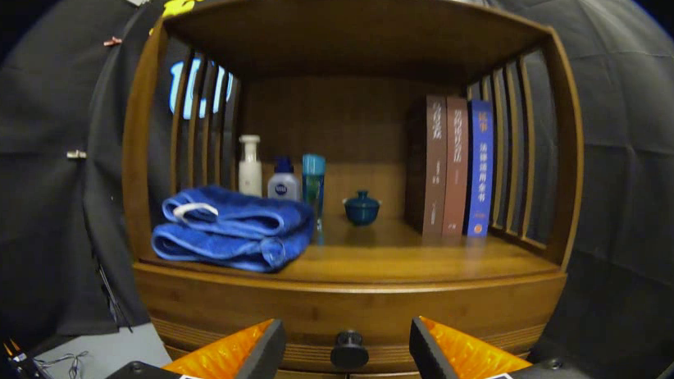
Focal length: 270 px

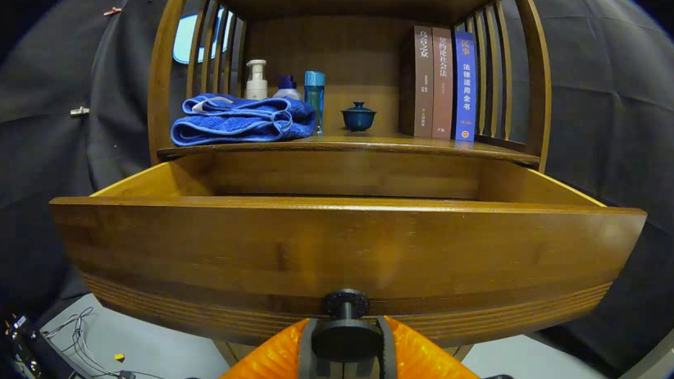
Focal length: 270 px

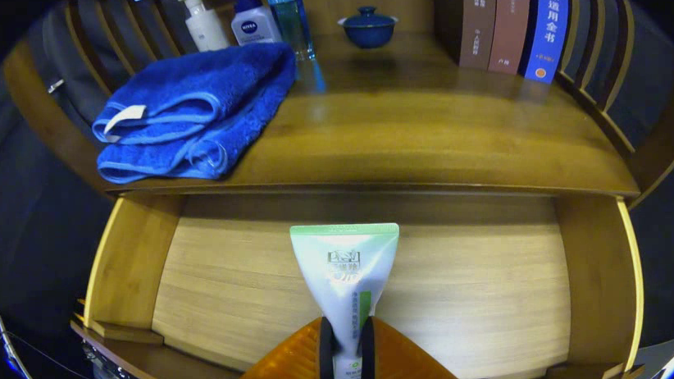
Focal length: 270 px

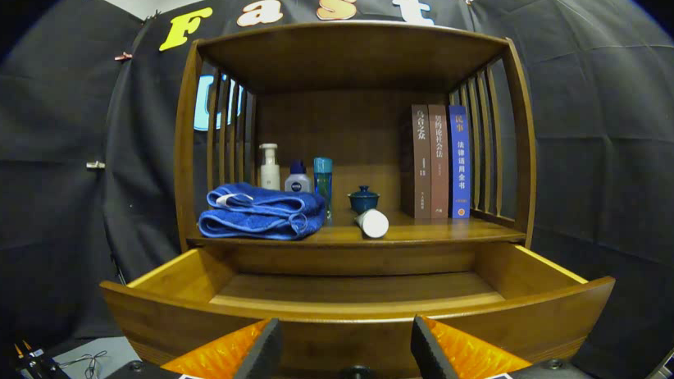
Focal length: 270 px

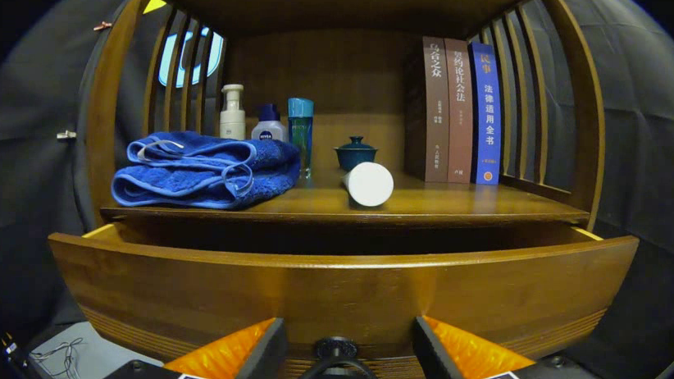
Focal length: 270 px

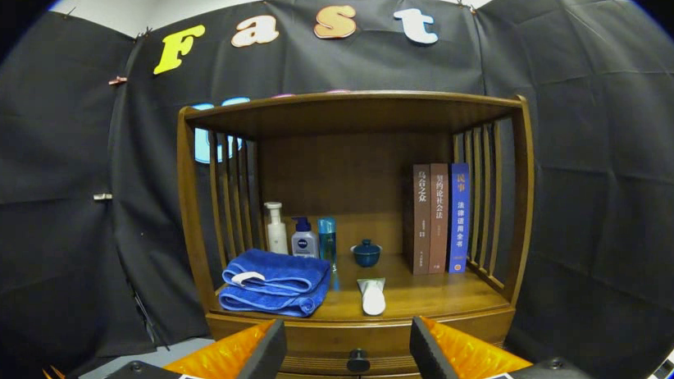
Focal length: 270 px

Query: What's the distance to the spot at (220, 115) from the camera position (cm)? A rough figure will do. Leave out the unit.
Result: 39
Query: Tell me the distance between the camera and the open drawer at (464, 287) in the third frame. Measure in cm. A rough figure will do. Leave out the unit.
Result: 22
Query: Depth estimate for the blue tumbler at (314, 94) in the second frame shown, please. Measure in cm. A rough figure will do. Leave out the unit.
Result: 49
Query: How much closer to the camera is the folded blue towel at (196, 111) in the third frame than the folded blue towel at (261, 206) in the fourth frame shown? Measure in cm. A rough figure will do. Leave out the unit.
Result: 22
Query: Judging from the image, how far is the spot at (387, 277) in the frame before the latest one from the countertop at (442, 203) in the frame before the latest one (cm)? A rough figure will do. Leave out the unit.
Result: 13
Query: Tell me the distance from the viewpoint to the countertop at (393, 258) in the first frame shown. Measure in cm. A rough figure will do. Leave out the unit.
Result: 31
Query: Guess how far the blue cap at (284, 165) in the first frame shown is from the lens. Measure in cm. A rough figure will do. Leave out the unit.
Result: 49
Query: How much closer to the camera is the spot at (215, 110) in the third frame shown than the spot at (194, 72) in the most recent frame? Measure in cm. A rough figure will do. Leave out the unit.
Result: 89
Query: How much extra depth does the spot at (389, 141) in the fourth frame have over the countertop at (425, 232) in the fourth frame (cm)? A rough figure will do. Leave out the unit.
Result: 30
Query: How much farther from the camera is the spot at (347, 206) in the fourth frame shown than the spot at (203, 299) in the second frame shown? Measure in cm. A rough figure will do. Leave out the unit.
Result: 57
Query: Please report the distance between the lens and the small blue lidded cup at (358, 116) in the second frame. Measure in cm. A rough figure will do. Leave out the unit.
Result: 51
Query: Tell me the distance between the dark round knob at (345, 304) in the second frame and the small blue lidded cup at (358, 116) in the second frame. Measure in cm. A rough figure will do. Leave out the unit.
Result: 45
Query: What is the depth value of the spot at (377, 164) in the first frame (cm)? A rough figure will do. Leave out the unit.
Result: 59
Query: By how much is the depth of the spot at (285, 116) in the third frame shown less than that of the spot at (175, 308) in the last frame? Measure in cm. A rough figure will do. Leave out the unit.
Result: 86
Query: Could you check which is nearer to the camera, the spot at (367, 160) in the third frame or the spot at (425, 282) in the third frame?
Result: spot at (367, 160) in the third frame
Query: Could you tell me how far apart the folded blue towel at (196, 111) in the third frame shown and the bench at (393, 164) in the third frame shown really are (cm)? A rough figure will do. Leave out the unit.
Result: 15
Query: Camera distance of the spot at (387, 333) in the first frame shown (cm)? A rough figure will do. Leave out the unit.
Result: 23
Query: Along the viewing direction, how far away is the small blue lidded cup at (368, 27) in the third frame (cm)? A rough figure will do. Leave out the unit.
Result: 26
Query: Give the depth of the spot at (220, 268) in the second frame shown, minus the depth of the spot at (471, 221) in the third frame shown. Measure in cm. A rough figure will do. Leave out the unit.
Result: -13
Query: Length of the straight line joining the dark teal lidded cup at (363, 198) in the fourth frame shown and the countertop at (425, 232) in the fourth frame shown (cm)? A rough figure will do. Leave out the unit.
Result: 20
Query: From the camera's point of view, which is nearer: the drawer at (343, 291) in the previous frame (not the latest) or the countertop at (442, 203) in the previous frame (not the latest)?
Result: drawer
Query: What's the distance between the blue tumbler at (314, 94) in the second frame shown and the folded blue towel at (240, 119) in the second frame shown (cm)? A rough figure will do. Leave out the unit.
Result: 22
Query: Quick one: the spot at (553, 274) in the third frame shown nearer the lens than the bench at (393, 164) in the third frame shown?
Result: no
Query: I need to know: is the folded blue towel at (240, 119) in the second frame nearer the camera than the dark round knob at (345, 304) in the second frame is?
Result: no
